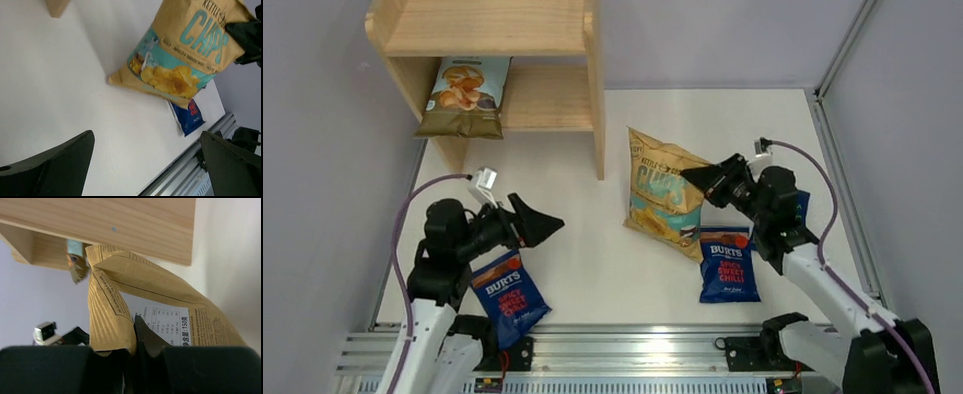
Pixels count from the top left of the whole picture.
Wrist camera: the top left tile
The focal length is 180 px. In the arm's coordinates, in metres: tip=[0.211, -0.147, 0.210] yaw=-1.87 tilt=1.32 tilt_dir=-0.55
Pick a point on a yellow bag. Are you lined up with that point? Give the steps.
Yellow bag: pixel (187, 57)
Where the gripper would land if lowered vertically: (59, 153)
Error right in the picture ≈ 0.131 m
Error up in the picture ≈ 0.165 m
Picture right, in the arm's axes = (cos(yaw), sin(yaw)) = (cos(-1.87), sin(-1.87)) = (-0.295, -0.956)
Picture up, in the arm's axes = (-sin(yaw), cos(yaw)) = (0.956, -0.295)
Move = error right × picture right + error up × picture up = 0.131 × (-0.295, -0.956) + 0.165 × (0.956, -0.295) = (0.119, -0.174) m
Goal = tip + move = (0.211, -0.147) + (0.119, -0.174) = (0.330, -0.321) m
Distance to move = √(0.119² + (-0.174)²) = 0.211 m
Lined up (within 0.02 m)? 0.211 ≥ 0.02, so no
